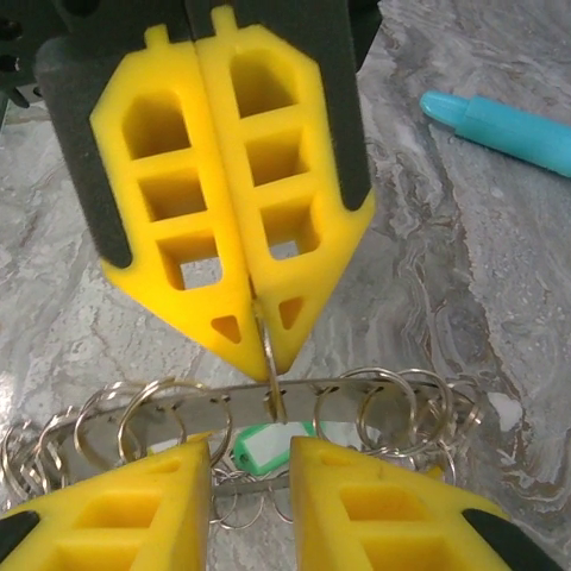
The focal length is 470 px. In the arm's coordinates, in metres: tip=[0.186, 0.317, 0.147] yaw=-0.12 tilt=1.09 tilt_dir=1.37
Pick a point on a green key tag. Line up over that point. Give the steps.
Green key tag: at (262, 445)
Spot straight below the gripper: (205, 550)
Gap right in the picture ≈ 0.024 m
Gap up in the picture ≈ 0.043 m
Picture right, in the arm's axes = (cos(yaw), sin(yaw)) = (cos(-0.12), sin(-0.12)) = (0.993, -0.120)
Picture up, in the arm's axes = (-sin(yaw), cos(yaw)) = (0.120, 0.993)
Move = gap right * picture right + gap up * picture up = 0.024 * (0.993, -0.120) + 0.043 * (0.120, 0.993) = (0.029, 0.040) m
Goal = tip + move = (0.186, 0.317) + (0.029, 0.040) = (0.215, 0.357) m
Distance to move = sqrt(0.029^2 + 0.040^2) = 0.049 m
Lined up to begin with (within 0.02 m)? 0.049 >= 0.02, so no
